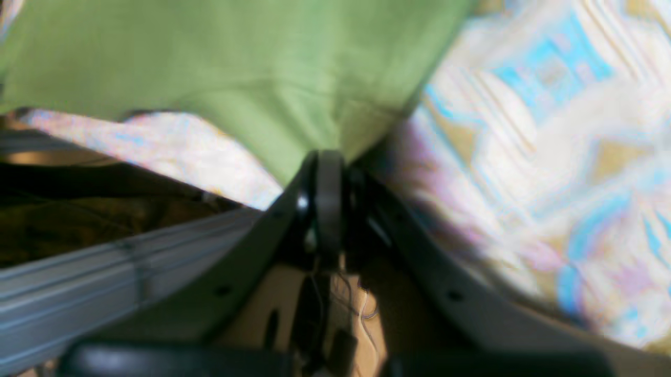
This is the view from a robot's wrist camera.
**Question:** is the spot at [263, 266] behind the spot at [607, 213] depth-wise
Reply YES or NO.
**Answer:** NO

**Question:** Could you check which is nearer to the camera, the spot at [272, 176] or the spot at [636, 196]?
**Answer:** the spot at [636, 196]

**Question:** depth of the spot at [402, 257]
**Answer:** 70 millimetres

